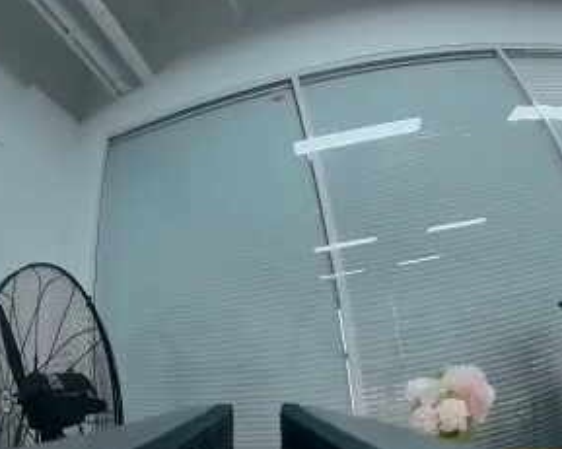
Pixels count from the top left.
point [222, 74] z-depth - 1.553 metres
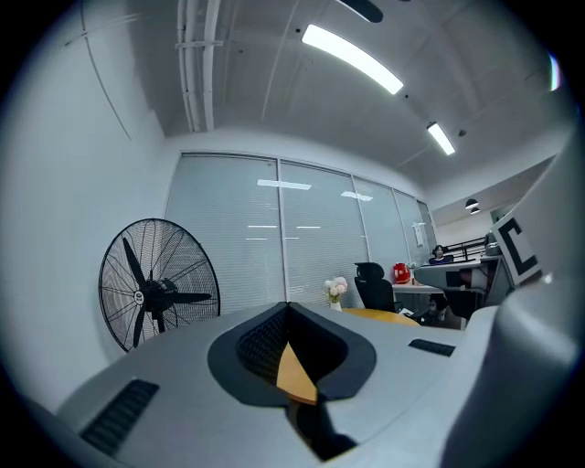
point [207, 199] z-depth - 1.158 metres
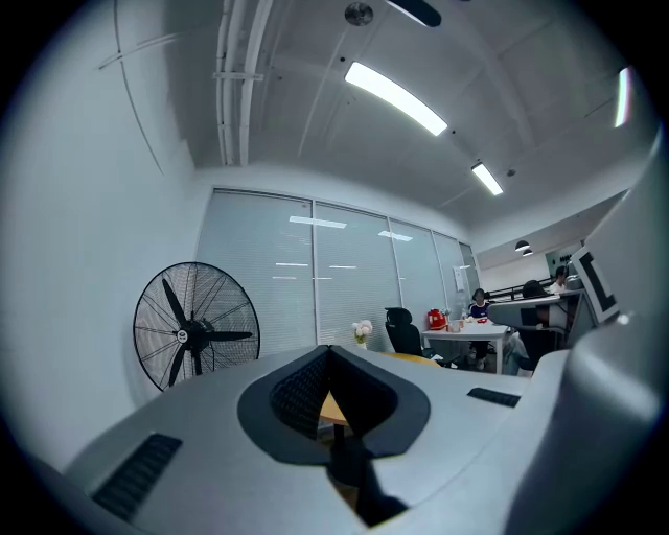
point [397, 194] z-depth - 2.510 metres
